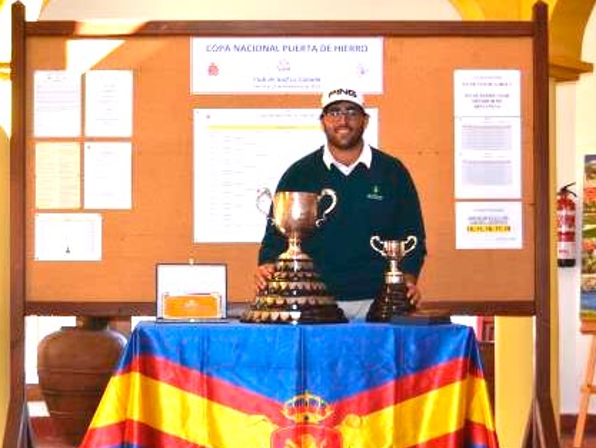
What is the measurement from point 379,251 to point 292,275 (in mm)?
490

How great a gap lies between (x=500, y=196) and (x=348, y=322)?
1.50 metres

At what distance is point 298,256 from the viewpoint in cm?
435

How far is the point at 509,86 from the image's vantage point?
18.4 feet

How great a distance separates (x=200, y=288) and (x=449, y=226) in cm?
137

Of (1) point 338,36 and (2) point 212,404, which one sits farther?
(1) point 338,36

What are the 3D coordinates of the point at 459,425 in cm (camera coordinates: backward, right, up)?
(-422, 56, -70)

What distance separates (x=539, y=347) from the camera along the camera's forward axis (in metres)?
5.46

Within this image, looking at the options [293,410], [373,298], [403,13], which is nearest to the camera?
[293,410]

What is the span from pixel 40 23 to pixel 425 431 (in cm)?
267

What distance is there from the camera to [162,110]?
5.58 metres

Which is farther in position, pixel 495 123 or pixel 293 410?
pixel 495 123

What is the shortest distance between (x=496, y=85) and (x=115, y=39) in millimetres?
1776

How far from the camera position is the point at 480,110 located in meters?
5.62

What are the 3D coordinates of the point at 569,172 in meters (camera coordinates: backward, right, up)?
(-9.65, 2.15, 0.41)

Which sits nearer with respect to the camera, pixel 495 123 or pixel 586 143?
pixel 495 123

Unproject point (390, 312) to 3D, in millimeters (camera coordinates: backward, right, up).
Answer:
(-4493, 344, -329)

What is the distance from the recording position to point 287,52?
5594mm

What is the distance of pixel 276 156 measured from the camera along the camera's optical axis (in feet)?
18.4

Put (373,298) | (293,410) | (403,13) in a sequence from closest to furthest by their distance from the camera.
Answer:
(293,410), (373,298), (403,13)

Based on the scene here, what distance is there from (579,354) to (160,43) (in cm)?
522

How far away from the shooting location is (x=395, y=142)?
5.61m

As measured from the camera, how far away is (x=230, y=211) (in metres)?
5.60
